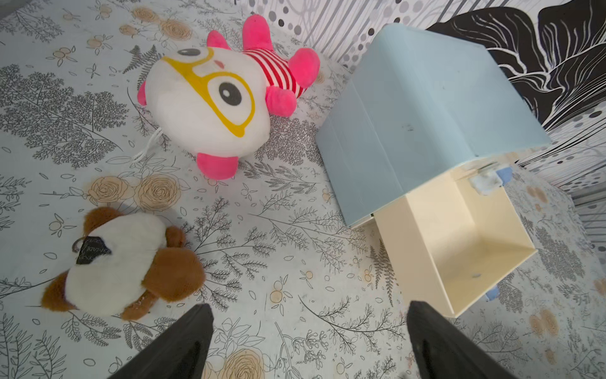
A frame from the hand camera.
In this image, the depth of the surface at (176, 112) is roughly 0.188 m.
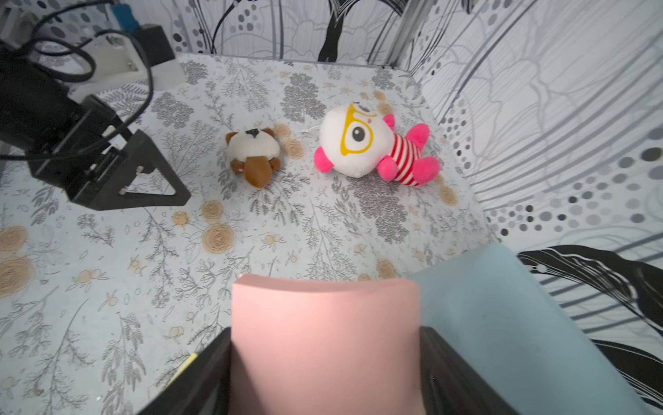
In this image, the depth of the surface at (518, 252) is roughly 0.409 m.
